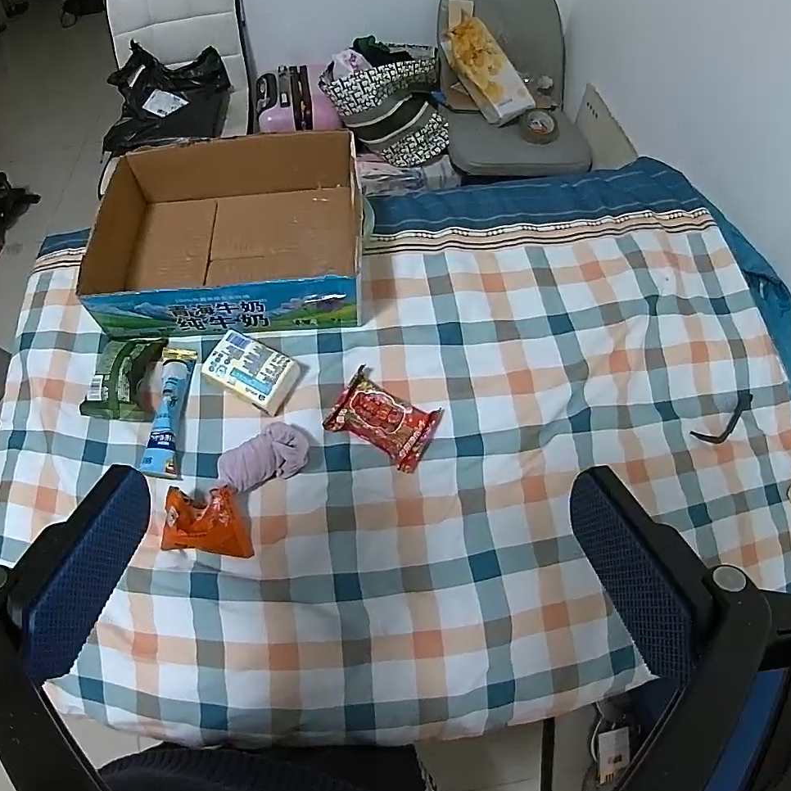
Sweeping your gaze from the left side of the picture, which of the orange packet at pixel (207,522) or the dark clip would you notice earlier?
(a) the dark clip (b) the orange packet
b

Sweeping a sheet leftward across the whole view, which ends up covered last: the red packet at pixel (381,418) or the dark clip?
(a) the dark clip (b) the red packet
b

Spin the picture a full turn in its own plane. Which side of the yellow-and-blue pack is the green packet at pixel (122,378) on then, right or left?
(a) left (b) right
a

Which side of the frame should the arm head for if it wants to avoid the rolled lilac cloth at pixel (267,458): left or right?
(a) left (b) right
b

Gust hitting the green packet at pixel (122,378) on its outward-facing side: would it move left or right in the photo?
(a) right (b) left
a

